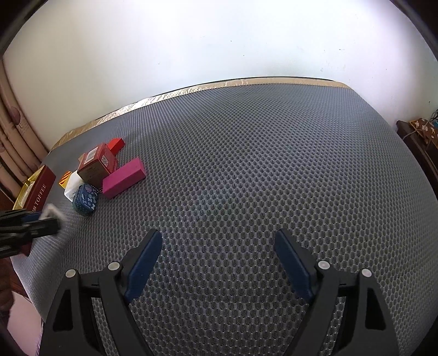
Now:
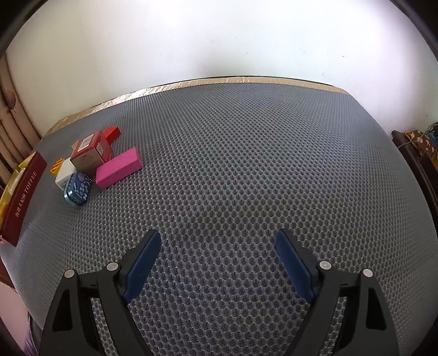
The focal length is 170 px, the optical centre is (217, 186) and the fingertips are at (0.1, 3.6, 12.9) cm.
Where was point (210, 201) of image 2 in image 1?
[210, 206]
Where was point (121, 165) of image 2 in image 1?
[126, 175]
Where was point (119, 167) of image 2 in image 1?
[124, 176]
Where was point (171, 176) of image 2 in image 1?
[173, 183]
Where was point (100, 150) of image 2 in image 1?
[105, 161]
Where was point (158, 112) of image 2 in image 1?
[160, 121]
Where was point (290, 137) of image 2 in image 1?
[289, 136]
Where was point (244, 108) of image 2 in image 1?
[243, 111]
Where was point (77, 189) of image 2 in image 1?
[85, 200]
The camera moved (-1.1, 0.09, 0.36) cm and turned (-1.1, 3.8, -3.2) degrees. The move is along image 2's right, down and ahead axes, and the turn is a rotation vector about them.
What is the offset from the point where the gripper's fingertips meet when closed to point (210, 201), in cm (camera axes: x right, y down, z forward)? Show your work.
Same point in image 1: (210, 206)
Lens distortion: small
With the camera's turn undone = (210, 206) rotated by (1.1, -3.8, 3.2) degrees = (198, 202)
Shift in x = 198 − 210 = -12 px
Pixels from centre = 198 − 217 = -19 px
Depth = (focal length × move right − pixels from centre × move ahead) ÷ shift = (170 × (-1.1) − (-19) × 0.36) ÷ (-12) = (-187 − (-6.84)) ÷ (-12) = -180.16 ÷ (-12) = 15.0 cm
Right of the camera = (x − centre x) × depth ÷ focal length = (210 − 217) × 15.0 ÷ 170 = -0.6 cm
Down from the camera = (y − centre y) × depth ÷ focal length = (201 − 186) × 15.0 ÷ 170 = 1.3 cm
From the fingertips = (right, down, depth) − fingertips = (-0.6, 1.3, 15.0) − (0.1, 3.6, 12.9) = (-0.7, -2.3, 2.1) cm
Would the fingertips close on that exact spot? no
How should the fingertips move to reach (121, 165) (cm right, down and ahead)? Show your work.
Same point in image 1: (126, 175)
Lens distortion: too large to triangulate
Depth by eye ≈ 16.7 cm
Right of the camera ≈ -10.7 cm
Down from the camera ≈ -2.3 cm
From the fingertips = (right, down, depth) − fingertips = (-10.7, -2.3, 16.7) − (0.1, 3.6, 12.9) = (-10.8, -5.9, 3.8) cm
Would the fingertips close on that exact spot? no
